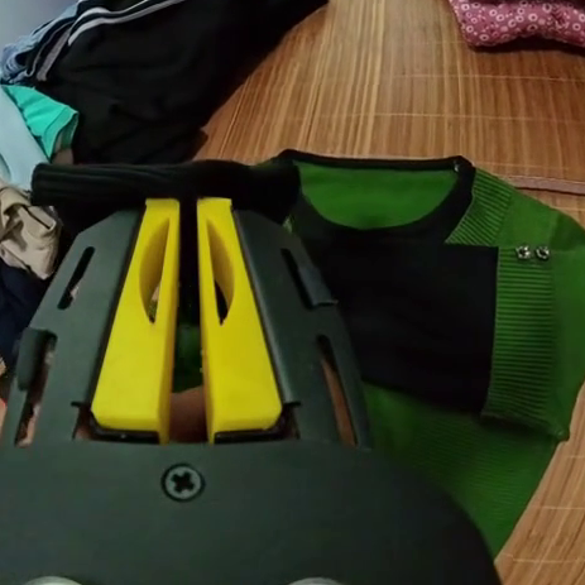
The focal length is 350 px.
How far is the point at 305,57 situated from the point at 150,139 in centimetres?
27.2

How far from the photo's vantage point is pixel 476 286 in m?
0.325

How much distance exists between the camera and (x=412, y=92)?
386 mm

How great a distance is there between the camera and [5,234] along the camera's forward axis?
47.9 centimetres

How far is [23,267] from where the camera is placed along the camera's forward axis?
52.7 centimetres

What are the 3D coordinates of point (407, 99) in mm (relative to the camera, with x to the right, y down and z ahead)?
(154, -223, 387)

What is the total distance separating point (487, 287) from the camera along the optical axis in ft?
1.051

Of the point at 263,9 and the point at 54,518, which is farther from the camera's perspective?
the point at 263,9

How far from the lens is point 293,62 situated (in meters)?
0.463

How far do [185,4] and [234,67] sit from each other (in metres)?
0.127

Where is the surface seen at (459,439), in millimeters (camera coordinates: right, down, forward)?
(160, 139, 312)

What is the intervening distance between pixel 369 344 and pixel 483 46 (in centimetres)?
38.8

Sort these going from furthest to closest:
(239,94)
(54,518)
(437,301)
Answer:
(239,94)
(437,301)
(54,518)

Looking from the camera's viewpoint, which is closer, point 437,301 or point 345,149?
point 437,301

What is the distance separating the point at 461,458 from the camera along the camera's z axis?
307 millimetres

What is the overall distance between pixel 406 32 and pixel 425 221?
0.917 feet

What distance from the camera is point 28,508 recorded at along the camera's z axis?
0.039 metres

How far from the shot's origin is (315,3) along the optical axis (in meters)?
0.457

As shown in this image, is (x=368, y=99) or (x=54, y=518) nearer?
(x=54, y=518)

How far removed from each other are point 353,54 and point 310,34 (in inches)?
3.82

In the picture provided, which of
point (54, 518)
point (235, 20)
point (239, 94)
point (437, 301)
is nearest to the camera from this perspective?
point (54, 518)

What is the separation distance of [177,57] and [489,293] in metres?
0.501

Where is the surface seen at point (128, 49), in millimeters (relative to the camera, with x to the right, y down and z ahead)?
(-232, -363, 402)
